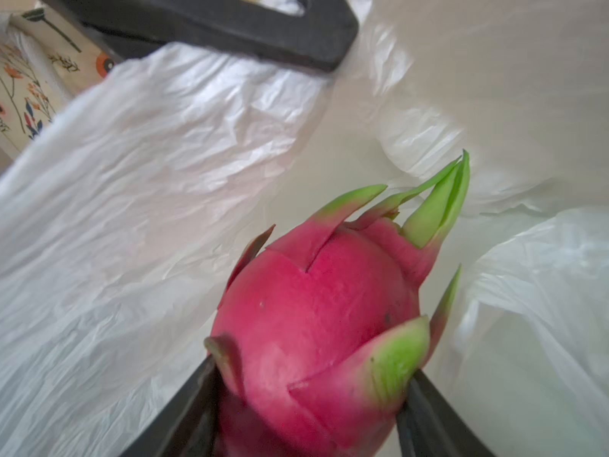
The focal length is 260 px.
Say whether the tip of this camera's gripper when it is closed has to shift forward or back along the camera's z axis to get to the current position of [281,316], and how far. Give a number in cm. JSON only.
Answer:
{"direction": "back", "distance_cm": 1.8}

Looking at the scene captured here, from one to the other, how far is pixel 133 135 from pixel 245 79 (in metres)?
0.033

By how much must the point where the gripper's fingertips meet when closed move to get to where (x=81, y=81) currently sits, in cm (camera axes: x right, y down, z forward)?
(-23.5, -19.3, 17.2)

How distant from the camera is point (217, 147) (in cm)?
7.8

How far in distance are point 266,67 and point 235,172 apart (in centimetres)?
3.1

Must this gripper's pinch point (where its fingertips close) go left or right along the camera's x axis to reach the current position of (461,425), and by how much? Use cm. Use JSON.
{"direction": "right", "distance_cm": 3.7}

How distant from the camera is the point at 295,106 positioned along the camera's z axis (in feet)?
0.250

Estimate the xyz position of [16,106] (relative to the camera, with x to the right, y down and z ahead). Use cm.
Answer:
(-31.6, -12.6, 28.0)

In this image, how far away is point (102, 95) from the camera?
6.1 centimetres

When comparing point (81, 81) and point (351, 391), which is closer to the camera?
point (351, 391)

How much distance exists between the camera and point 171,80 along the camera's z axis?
0.068 m

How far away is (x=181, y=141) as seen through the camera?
0.073m

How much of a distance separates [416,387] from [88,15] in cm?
12.9

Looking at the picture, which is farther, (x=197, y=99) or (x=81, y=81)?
(x=81, y=81)

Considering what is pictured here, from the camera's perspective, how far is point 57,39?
0.239 m

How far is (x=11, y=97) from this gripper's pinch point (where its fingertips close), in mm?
406

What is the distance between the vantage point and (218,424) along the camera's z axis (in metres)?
0.082

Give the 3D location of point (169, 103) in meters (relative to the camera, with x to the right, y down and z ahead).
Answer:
(-0.036, -0.032, 0.068)

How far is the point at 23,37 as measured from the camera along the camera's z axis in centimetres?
23.0

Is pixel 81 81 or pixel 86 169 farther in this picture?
pixel 81 81

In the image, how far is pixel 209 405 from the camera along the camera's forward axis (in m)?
0.075

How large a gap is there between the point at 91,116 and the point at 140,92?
0.040 feet

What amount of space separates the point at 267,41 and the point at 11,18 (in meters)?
0.317

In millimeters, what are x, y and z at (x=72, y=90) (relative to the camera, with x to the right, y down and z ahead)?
(-243, -136, 266)
